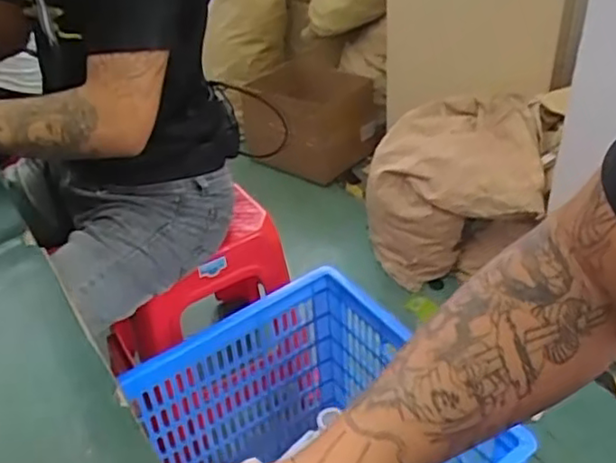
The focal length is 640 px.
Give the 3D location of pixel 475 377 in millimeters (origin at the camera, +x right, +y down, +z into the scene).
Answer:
(99, 87, 382)

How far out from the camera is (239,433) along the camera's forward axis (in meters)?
1.207

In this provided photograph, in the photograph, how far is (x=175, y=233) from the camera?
3.295ft

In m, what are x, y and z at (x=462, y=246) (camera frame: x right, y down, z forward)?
(0.402, 0.039, 1.668)

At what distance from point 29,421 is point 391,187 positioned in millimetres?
1227

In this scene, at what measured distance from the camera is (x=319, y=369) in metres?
1.285

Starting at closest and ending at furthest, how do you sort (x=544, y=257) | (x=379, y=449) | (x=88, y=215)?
(x=379, y=449)
(x=544, y=257)
(x=88, y=215)

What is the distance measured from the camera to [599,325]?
395 millimetres

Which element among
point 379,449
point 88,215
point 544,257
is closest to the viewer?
point 379,449

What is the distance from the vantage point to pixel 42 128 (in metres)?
0.764

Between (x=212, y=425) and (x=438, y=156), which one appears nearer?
(x=212, y=425)

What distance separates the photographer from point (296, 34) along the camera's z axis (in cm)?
238.7

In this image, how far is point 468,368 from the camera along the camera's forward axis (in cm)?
38.3

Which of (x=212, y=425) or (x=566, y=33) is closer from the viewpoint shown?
(x=212, y=425)

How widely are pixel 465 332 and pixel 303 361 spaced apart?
863mm

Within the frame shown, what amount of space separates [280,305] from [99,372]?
0.574 meters

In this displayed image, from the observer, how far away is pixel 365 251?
1945 mm

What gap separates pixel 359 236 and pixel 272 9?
3.052ft

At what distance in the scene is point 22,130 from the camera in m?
0.768

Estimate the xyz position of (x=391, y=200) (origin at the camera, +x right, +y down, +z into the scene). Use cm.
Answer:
(21.4, -8.0, 164.5)

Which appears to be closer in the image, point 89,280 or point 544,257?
point 544,257

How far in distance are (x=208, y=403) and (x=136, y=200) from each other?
0.371m

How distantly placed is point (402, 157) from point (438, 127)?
15.7cm
